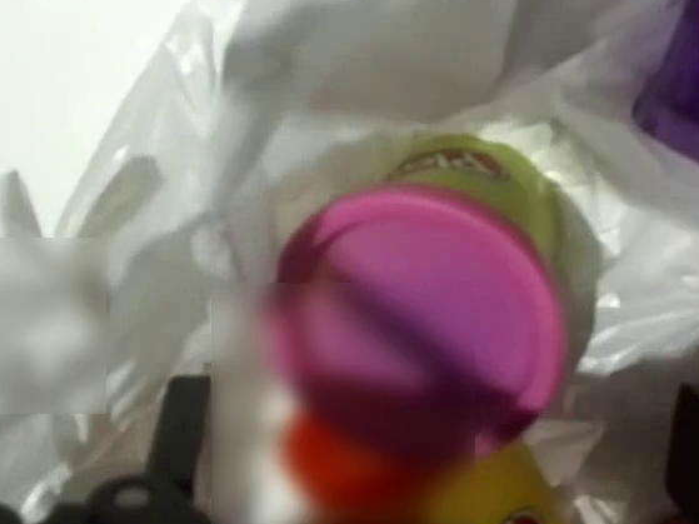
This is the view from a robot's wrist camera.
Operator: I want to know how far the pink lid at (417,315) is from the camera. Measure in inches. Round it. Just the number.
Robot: 6
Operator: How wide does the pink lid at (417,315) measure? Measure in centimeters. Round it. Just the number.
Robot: 5
